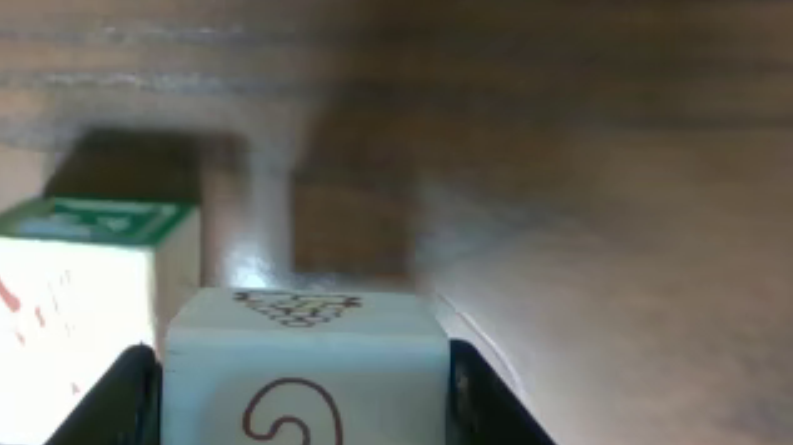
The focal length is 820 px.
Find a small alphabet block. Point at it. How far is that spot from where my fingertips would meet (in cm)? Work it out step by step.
Where the fingertips would meet: at (286, 417), depth ≈ 9.5 cm
Small alphabet block: at (303, 373), depth ≈ 8.1 cm
Ahead = object depth - fingertip depth = 8.1 - 9.5 = -1.4 cm
Right of the fingertips ≈ 0.2 cm
Down from the fingertips ≈ -0.9 cm
Total distance = sqrt(ahead^2 + right^2 + down^2) = sqrt((-1.4)^2 + 0.2^2 + (-0.9)^2) = 1.7 cm
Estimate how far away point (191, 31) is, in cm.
13.9
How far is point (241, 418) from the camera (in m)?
0.08
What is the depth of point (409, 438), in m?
0.08
